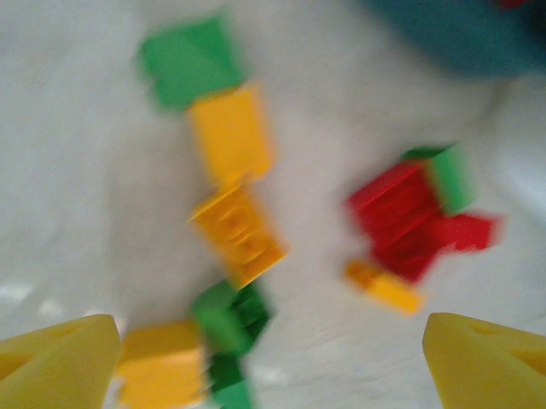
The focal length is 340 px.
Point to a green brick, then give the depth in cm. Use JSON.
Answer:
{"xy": [231, 319], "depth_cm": 17.2}

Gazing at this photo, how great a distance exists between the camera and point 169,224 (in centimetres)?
18.6

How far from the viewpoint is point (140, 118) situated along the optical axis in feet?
0.57

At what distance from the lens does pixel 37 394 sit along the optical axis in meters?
0.06

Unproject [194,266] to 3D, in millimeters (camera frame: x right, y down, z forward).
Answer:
(-43, 35, 193)

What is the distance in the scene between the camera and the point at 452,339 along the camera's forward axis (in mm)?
80

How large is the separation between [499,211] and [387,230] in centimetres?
11.3

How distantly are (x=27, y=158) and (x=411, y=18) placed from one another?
204mm

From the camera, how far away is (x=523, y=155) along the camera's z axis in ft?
0.79

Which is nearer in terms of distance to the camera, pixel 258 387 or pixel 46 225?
pixel 46 225

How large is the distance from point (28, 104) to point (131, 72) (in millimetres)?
51

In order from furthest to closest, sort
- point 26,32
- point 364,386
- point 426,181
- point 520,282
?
point 520,282
point 364,386
point 426,181
point 26,32

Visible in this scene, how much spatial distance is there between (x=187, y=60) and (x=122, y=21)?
0.05 m

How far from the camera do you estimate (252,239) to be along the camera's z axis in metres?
0.18

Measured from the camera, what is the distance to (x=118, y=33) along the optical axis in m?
0.16

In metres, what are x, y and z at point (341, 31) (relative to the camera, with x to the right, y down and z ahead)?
(0.043, -0.102, 0.193)

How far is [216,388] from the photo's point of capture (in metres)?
0.18

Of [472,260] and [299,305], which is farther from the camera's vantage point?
[472,260]

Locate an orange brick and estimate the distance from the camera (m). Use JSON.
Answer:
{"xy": [240, 234], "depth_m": 0.176}
